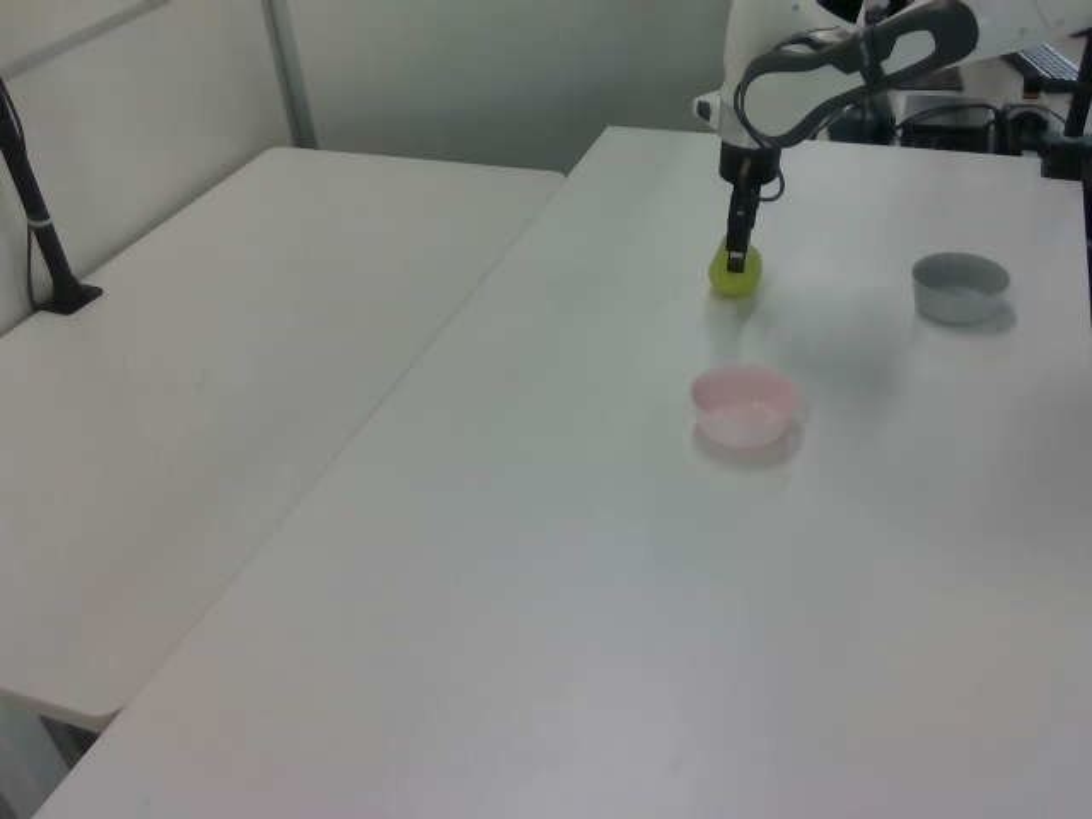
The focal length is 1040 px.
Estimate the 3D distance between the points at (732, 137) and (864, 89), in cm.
23.2
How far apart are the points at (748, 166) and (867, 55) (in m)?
0.27
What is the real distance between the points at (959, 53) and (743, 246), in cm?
38.4
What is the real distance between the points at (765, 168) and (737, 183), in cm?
3.8
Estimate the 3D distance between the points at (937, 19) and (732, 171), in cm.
34.8
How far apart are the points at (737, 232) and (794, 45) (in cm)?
25.3
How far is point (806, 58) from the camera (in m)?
1.06
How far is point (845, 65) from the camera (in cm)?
103.7
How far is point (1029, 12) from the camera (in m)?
0.95
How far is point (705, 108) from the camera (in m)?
1.29
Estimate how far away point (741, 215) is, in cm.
128.2
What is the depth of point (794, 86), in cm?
107.3
